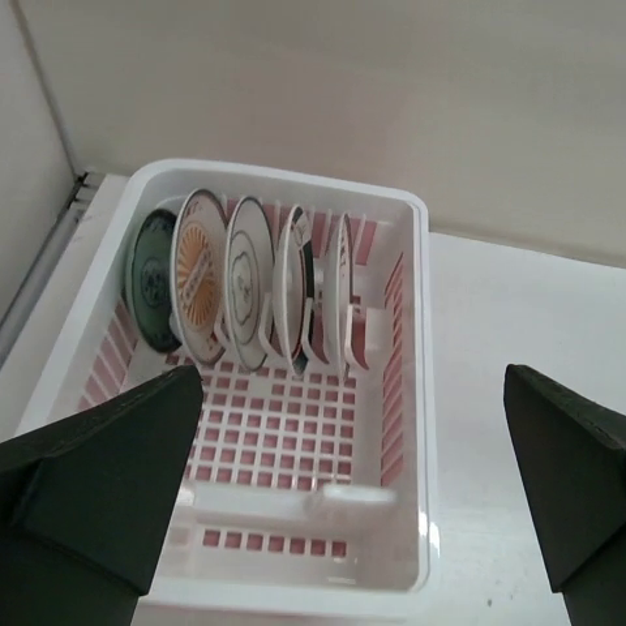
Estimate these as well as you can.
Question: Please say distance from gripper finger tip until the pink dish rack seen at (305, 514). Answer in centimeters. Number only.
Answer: 36.5

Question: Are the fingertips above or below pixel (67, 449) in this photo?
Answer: above

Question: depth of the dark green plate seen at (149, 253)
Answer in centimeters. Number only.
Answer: 48.8

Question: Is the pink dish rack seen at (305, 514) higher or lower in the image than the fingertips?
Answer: lower

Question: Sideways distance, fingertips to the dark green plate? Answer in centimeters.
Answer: 20.4 left

